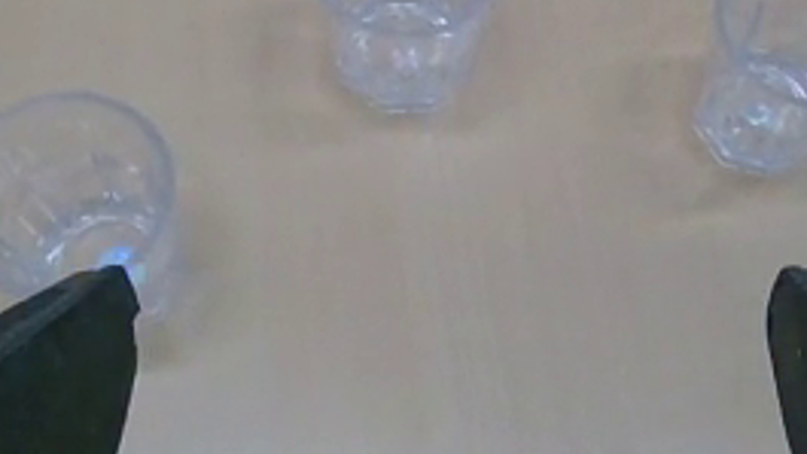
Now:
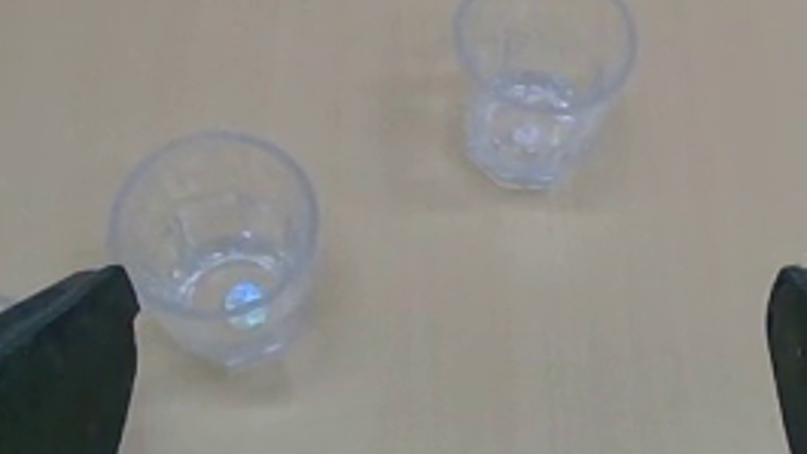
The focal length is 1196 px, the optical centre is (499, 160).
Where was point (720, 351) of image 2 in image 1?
[622, 264]
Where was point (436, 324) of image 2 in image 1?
[323, 267]
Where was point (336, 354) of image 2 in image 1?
[219, 310]
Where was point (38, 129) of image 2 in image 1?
out of view
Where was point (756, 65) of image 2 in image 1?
out of view
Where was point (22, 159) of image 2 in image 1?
out of view
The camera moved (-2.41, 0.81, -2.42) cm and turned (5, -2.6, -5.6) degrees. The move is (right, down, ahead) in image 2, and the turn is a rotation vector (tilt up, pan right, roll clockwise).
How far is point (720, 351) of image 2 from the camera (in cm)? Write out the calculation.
In image 1: (622, 264)
Lens distortion: small
Without the rotation = (622, 264) rotated by (-5, 2.6, 5.6) degrees = (663, 385)
Disparity in x = 663 - 720 = -57 px
Pixels from centre = 663 - 499 = 164 px
Depth = (focal length * move right - pixels from centre * move ahead) / disparity = (1196 * (-2.41) - 164 * (-2.42)) / (-57) = (-2882.36 - (-396.88)) / (-57) = -2485.48 / (-57) = 43.6 cm
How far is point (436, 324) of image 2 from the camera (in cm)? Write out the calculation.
In image 1: (323, 267)
Lens distortion: small
Without the rotation = (323, 267) rotated by (-5, 2.6, 5.6) degrees = (362, 357)
Disparity in x = 362 - 436 = -74 px
Pixels from centre = 362 - 499 = -137 px
Depth = (focal length * move right - pixels from centre * move ahead) / disparity = (1196 * (-2.41) - (-137) * (-2.42)) / (-74) = (-2882.36 - 331.54) / (-74) = -3213.9 / (-74) = 43.4 cm
